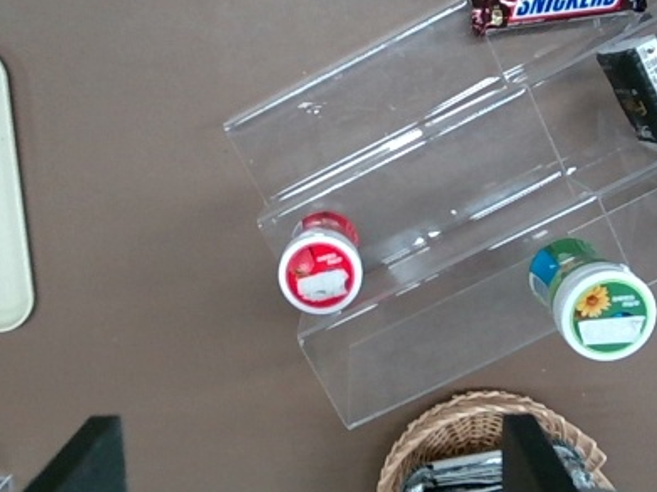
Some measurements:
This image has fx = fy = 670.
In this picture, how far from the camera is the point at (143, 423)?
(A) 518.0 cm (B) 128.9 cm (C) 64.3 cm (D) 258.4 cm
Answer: (C) 64.3 cm
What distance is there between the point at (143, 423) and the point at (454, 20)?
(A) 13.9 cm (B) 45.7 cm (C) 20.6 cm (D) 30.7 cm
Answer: (B) 45.7 cm
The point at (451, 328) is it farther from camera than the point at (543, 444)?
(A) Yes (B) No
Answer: (A) Yes
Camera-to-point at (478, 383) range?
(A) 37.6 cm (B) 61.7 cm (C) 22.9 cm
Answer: (B) 61.7 cm
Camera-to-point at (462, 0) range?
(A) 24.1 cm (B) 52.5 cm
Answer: (B) 52.5 cm
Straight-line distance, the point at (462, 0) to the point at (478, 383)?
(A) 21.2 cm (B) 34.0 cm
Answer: (B) 34.0 cm
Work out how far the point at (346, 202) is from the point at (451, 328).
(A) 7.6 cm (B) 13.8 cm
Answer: (B) 13.8 cm
